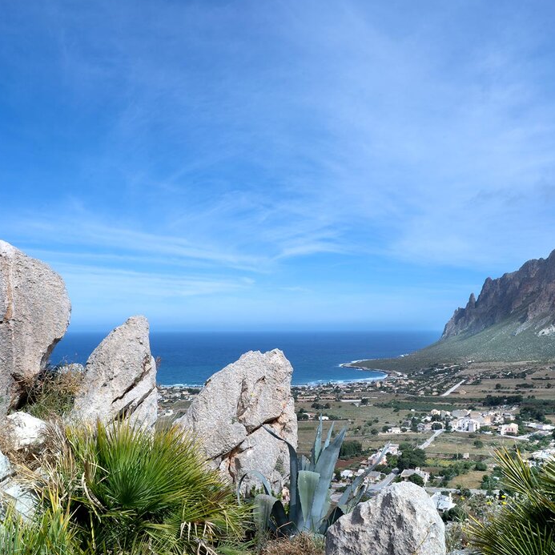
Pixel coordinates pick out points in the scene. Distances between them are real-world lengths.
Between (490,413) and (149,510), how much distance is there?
43147mm

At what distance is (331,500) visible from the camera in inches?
287

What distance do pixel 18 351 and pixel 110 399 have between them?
5.39ft

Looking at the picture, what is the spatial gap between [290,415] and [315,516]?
9.30 feet

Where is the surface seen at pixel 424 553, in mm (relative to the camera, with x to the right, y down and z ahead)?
(1270, 2385, 4167)

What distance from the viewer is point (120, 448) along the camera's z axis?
5483 mm

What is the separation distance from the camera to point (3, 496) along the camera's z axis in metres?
5.14

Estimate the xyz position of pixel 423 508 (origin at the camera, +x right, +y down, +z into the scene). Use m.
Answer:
(1.29, 2.05, 4.30)

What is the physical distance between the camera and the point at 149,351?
899 cm

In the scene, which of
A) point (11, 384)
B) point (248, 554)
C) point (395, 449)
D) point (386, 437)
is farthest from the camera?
point (386, 437)

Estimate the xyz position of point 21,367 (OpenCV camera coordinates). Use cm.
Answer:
(-385, 137, 730)

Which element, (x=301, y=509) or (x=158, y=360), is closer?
(x=301, y=509)

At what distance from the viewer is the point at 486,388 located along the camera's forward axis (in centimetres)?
6311

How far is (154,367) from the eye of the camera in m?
9.06

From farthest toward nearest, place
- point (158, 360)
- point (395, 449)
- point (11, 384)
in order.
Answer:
point (395, 449)
point (158, 360)
point (11, 384)

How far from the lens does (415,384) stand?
7949 cm

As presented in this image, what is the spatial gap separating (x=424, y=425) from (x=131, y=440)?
3642 centimetres

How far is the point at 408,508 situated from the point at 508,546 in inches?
48.3

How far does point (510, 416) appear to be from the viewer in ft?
130

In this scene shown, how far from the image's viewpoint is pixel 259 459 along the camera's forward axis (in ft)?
26.8

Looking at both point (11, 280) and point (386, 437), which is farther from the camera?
point (386, 437)

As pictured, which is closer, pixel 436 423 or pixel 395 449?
pixel 395 449

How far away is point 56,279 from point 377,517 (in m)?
6.06
